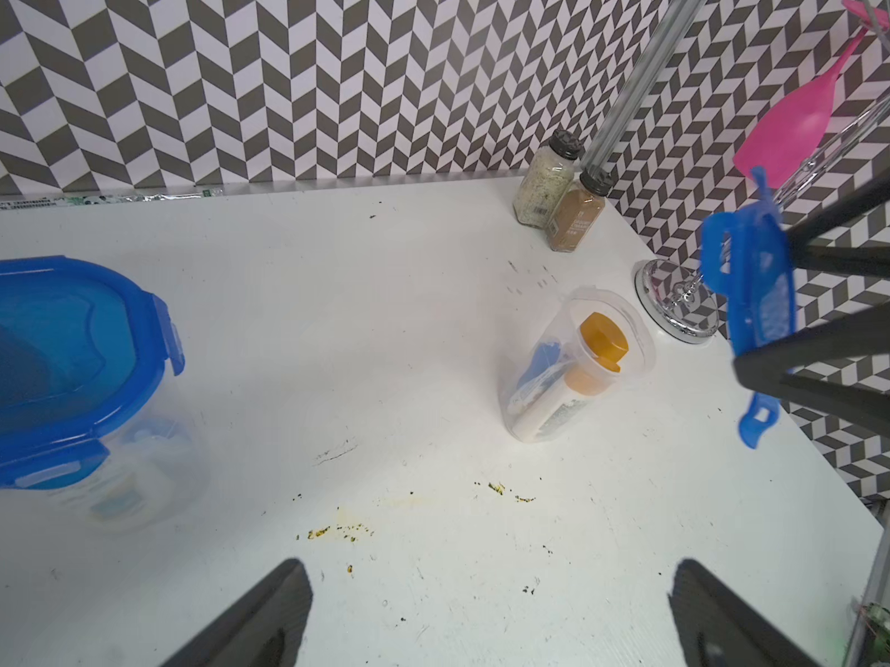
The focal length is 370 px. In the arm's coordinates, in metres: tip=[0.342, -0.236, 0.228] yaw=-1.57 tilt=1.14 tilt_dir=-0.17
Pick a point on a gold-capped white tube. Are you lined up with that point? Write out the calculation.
Gold-capped white tube: at (603, 343)
Where the gripper would land if lowered straight down: (367, 621)
Offset right in the image ≈ 0.139 m
Offset up in the image ≈ 0.168 m
Image right, in the arm's axes = (cos(yaw), sin(yaw)) = (cos(-1.57), sin(-1.57)) = (0.001, -1.000)
Image up, in the arm's axes = (-sin(yaw), cos(yaw)) = (1.000, 0.001)
Move = offset right × image right + offset up × image up = 0.139 × (0.001, -1.000) + 0.168 × (1.000, 0.001) = (0.168, -0.139) m
Goal = tip + move = (0.342, -0.236) + (0.168, -0.139) = (0.510, -0.375) m
Length of the move = √(0.168² + (-0.139)²) = 0.218 m
Lined up (within 0.02 m)? 0.218 ≥ 0.02, so no
